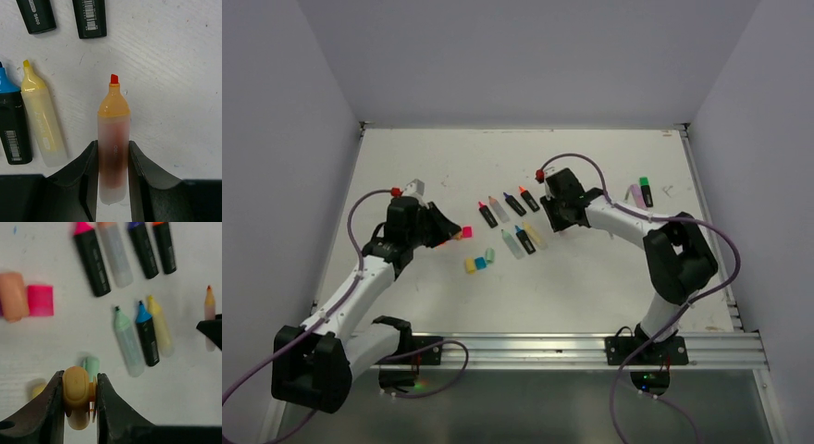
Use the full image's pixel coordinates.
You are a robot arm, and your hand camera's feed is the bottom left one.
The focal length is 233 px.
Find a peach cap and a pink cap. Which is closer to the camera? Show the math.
Peach cap: pixel (12, 296), depth ≈ 20.4 cm
Pink cap: pixel (40, 300), depth ≈ 22.4 cm
Comparison: 20.4 < 22.4
Answer: peach cap
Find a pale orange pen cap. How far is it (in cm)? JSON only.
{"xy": [74, 387], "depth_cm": 11.6}
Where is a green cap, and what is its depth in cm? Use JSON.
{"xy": [90, 366], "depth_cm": 26.4}
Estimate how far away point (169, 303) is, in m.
0.37
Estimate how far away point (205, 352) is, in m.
0.45
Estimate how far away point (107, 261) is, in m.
0.28
